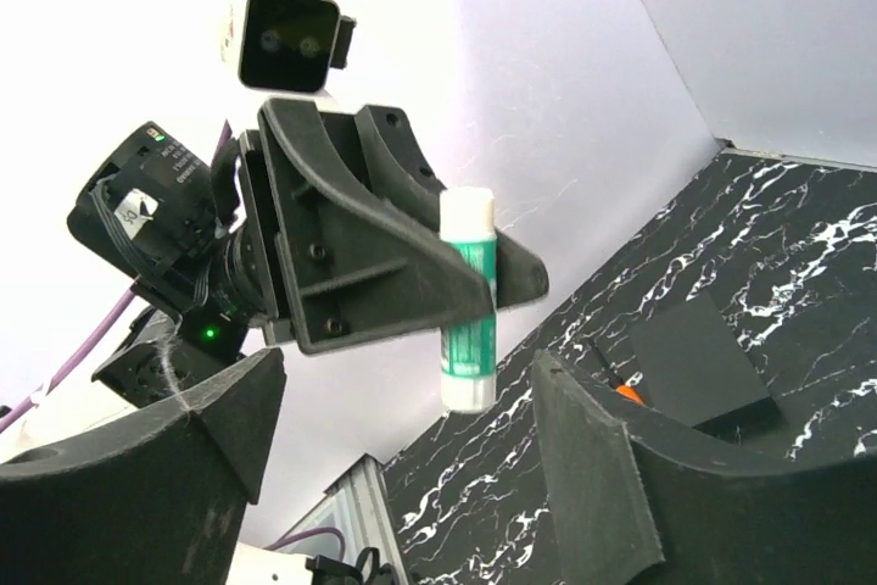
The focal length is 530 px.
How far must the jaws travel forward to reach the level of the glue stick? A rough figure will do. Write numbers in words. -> Five centimetres
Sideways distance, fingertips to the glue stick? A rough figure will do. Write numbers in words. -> Two centimetres right
